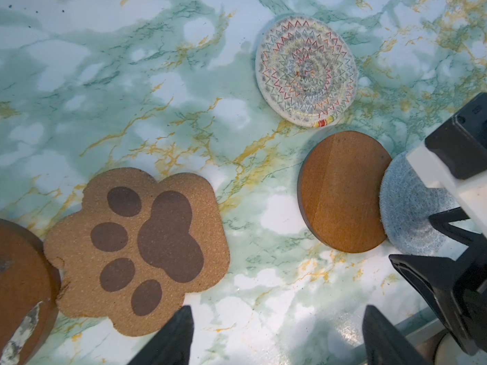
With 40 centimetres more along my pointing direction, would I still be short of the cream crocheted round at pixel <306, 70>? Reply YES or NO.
NO
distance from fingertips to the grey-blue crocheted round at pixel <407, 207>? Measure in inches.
around 7.6 inches
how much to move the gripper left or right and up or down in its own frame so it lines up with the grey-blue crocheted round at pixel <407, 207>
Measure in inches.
5.3 inches right / 1.3 inches down
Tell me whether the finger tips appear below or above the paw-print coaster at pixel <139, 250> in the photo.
below
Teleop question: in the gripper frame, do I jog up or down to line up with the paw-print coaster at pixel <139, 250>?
down
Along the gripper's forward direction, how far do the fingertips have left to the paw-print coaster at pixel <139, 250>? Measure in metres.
around 0.077 metres
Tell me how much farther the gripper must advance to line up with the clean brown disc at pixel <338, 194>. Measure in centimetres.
around 13.1 centimetres
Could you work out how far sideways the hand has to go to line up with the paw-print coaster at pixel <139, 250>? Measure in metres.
0.104 metres left
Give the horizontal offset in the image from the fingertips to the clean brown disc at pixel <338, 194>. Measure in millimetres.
62 millimetres right
